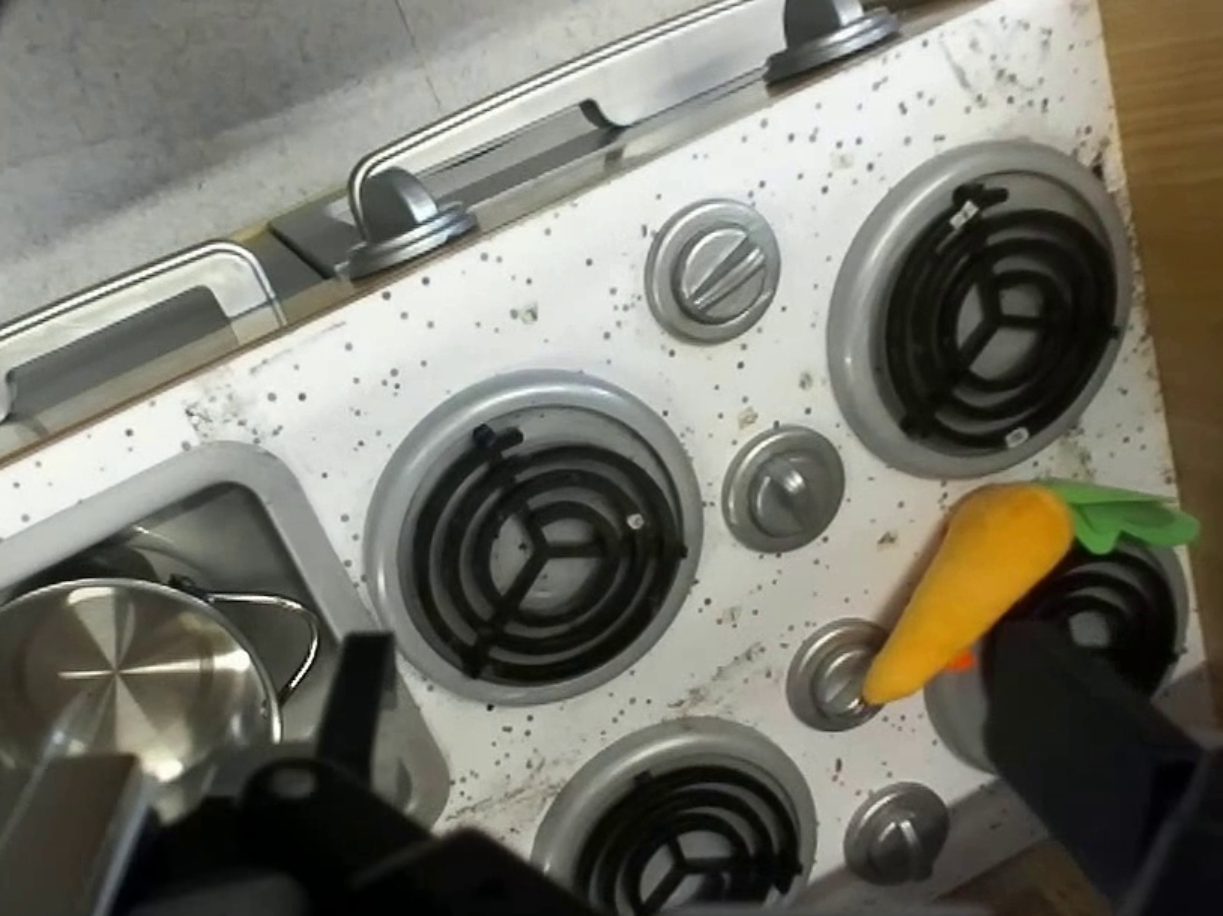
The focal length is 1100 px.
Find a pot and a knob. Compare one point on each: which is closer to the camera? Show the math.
Pot: at (71, 662), depth: about 45.3 cm
Knob: at (828, 673), depth: about 50.0 cm
Comparison: 45.3 < 50.0
Closer to the camera: pot
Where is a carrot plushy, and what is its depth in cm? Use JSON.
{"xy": [965, 592], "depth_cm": 47.1}
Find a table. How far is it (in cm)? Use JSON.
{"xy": [529, 322], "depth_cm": 42.9}
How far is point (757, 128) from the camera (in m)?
0.426
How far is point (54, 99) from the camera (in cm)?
88.1
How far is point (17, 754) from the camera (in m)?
0.454
